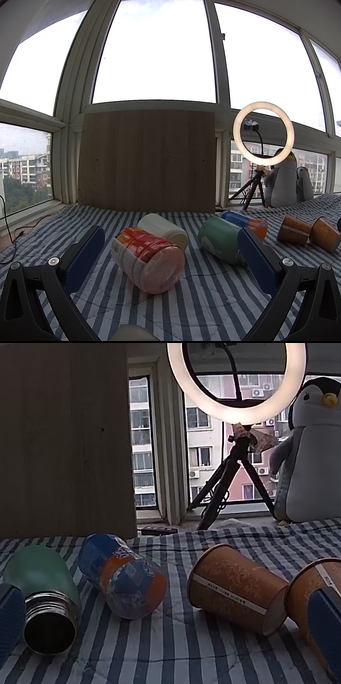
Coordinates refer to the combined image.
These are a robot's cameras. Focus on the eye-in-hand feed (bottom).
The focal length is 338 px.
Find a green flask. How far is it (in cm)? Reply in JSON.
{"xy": [46, 602], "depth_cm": 25.5}
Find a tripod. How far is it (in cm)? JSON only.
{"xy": [237, 368], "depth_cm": 58.5}
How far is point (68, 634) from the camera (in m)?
0.26
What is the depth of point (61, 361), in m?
0.59
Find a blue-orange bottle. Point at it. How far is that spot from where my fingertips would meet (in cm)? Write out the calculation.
Where the fingertips would meet: at (167, 582), depth ≈ 12.9 cm
Blue-orange bottle: at (122, 584), depth ≈ 30.9 cm
Forward = object depth − fingertip depth = 30.9 − 12.9 = 18.0 cm
Right of the fingertips ≈ -4.1 cm
Down from the fingertips ≈ 5.2 cm
Straight-line distance = √(forward² + right² + down²) = √(18.0² + (-4.1)² + 5.2²) = 19.2 cm
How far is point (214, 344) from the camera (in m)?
0.56
